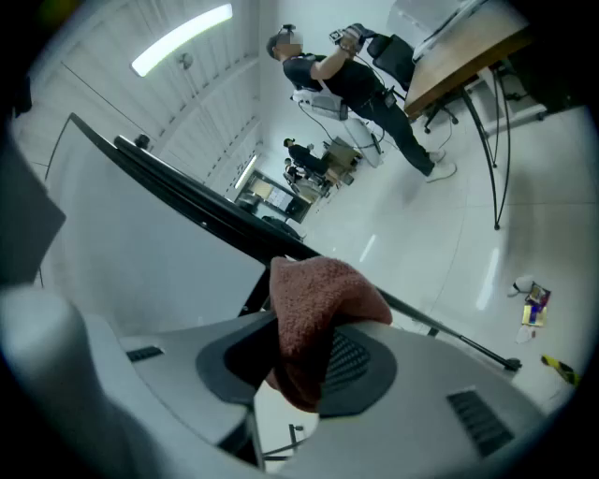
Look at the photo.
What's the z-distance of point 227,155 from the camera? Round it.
10 feet or so.
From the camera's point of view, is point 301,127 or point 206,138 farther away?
Point 301,127, I'd say.
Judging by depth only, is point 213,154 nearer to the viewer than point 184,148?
no
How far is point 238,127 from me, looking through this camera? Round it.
9 feet or so.
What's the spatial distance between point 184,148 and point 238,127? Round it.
It's about 6 feet.
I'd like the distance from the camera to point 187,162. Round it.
7 feet from the camera.
